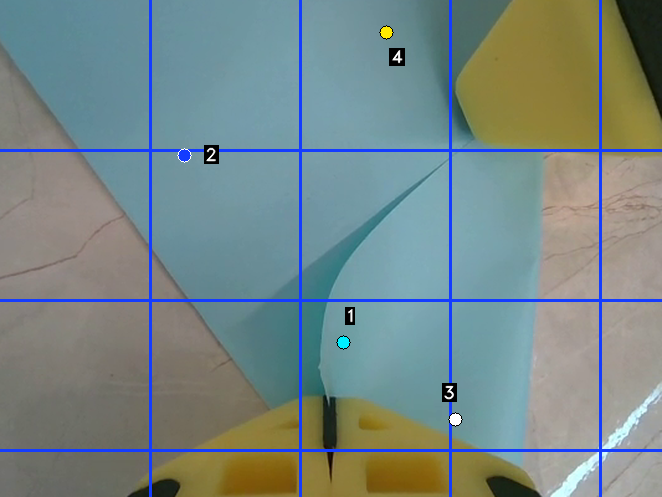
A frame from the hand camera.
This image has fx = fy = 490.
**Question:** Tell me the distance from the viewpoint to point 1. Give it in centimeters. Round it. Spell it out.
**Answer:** ten centimetres

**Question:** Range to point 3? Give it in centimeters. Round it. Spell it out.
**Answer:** ten centimetres

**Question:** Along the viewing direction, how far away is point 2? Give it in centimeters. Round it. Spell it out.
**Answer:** nine centimetres

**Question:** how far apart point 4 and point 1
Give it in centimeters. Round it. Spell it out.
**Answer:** six centimetres

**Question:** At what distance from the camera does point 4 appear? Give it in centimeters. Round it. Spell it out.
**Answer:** ten centimetres

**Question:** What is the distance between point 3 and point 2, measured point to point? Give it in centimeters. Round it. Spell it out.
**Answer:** eight centimetres

